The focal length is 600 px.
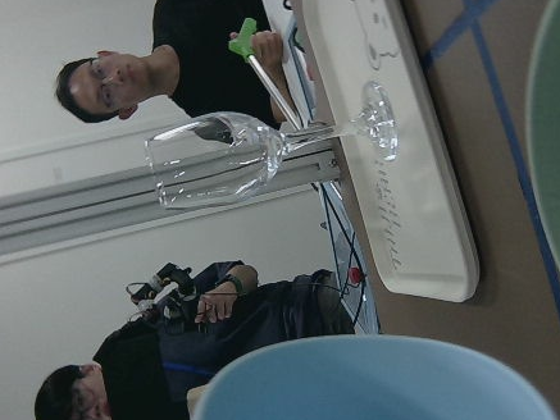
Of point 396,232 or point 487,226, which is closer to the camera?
point 487,226

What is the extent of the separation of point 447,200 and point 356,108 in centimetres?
20.9

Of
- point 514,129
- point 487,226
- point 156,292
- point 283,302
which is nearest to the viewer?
point 514,129

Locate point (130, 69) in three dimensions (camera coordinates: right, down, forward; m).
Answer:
(-0.417, -0.392, 1.682)

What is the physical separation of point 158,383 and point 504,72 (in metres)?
1.118

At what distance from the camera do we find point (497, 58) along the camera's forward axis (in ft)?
1.005

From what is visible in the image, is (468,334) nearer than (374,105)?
Yes

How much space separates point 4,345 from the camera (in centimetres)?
249.7

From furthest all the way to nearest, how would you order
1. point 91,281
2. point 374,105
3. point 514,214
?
point 91,281 > point 374,105 > point 514,214

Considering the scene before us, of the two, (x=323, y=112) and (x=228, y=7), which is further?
(x=228, y=7)

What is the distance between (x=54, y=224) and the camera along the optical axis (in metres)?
0.653

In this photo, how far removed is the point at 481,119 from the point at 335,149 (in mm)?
347

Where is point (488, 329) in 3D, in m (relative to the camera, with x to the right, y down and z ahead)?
(0.144, 0.083, 0.405)

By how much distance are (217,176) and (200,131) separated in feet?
0.122

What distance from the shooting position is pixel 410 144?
456 mm

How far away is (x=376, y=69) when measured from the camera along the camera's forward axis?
1.599ft

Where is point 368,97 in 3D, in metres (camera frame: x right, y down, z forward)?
(0.078, -0.099, 0.519)

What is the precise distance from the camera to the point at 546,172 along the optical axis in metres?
0.196

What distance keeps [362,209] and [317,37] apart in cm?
18.7

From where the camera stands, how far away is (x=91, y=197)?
659 mm

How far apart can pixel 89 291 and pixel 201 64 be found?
125.6 cm

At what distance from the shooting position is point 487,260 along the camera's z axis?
38.2 centimetres

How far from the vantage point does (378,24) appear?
454 millimetres
